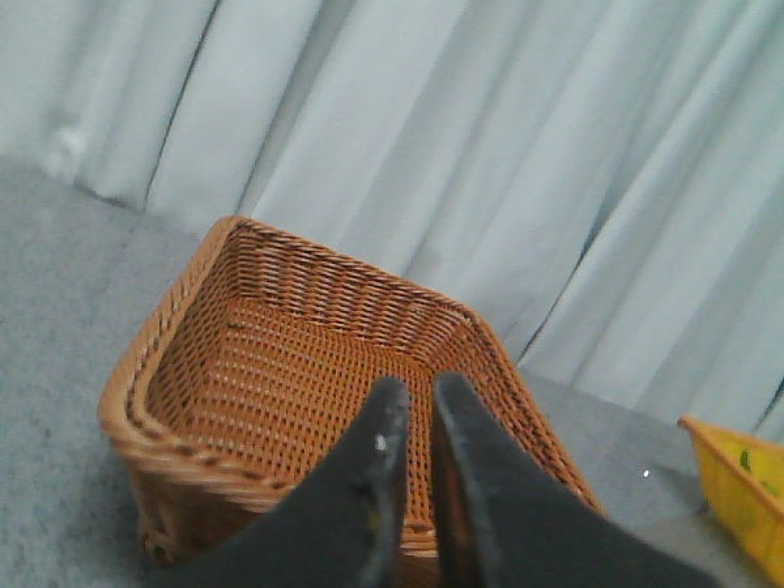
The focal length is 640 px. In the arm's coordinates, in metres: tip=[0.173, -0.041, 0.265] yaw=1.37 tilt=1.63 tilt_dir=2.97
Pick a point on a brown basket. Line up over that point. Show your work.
Brown basket: pixel (254, 363)
Spot straight below the gripper: (416, 452)
Gap right in the picture: about -0.042 m
Gap up in the picture: about 0.295 m
Picture right, in the arm's axes = (cos(yaw), sin(yaw)) = (cos(1.37), sin(1.37)) = (0.199, 0.980)
Picture up, in the arm's axes = (-sin(yaw), cos(yaw)) = (-0.980, 0.199)
Move = gap right * picture right + gap up * picture up = -0.042 * (0.199, 0.980) + 0.295 * (-0.980, 0.199) = (-0.297, 0.018) m
Goal = tip + move = (0.173, -0.041) + (-0.297, 0.018) = (-0.124, -0.023) m
Distance to move = sqrt((-0.297)^2 + 0.018^2) = 0.298 m
Already lined up (within 0.02 m)? 0.298 >= 0.02, so no
